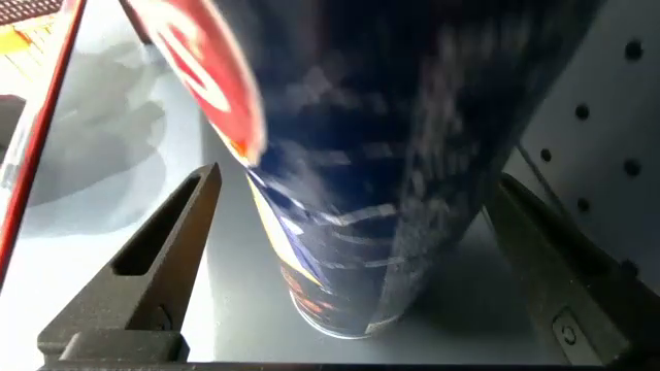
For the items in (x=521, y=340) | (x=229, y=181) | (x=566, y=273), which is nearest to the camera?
(x=566, y=273)

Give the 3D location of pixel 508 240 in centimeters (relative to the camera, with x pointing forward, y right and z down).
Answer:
(10.1, 5.4, 1.7)

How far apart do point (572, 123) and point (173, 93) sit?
0.279 meters

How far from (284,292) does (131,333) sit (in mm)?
135

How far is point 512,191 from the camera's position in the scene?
10.3 cm

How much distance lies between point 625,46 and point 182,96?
11.05 inches

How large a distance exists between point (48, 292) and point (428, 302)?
8.67 inches

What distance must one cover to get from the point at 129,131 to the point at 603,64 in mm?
291

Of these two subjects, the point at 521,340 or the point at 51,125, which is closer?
the point at 521,340

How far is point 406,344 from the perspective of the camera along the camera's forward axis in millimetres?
174

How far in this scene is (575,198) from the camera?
0.134 metres

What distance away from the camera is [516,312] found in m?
0.177

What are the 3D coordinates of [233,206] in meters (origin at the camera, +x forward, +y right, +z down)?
(0.222, -0.062, 0.015)

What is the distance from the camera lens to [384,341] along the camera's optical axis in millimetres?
176

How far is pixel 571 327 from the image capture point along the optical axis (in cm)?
7.7

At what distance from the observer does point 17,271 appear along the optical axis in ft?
0.675

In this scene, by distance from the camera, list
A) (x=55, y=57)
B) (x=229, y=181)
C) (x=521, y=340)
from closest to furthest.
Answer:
(x=521, y=340) → (x=229, y=181) → (x=55, y=57)

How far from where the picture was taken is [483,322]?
17.7 centimetres

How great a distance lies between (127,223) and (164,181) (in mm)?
36

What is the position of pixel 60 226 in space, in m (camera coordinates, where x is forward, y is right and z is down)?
(0.221, -0.176, 0.028)

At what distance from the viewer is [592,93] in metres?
0.117

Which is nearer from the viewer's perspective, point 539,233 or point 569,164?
point 539,233

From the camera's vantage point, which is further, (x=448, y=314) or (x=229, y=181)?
(x=229, y=181)
